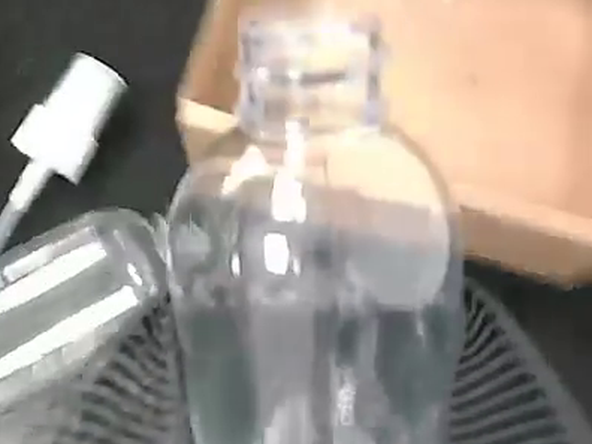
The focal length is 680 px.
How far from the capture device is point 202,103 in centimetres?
21.9

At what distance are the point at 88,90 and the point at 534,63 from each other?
6.94 inches

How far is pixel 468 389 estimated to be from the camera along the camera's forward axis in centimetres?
9.6

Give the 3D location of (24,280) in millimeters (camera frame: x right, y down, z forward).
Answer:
(-89, 19, 233)

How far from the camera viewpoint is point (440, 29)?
27.5 cm

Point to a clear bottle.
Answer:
(314, 263)

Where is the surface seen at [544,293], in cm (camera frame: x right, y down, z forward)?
(9.5, 2.8, 25.6)

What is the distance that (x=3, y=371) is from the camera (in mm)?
227

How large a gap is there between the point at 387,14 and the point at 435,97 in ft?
0.135

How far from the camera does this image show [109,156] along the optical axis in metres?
0.253

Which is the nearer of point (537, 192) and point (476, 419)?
point (476, 419)

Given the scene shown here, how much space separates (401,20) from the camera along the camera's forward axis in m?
0.275

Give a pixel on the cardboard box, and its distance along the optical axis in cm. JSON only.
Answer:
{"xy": [537, 233], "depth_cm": 21.4}

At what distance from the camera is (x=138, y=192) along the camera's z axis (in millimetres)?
250

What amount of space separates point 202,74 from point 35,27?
8.3 cm

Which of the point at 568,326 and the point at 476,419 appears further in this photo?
the point at 568,326

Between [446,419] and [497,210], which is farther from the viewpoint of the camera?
[497,210]

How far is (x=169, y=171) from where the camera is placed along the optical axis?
253 mm

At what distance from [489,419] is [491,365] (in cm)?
1.1
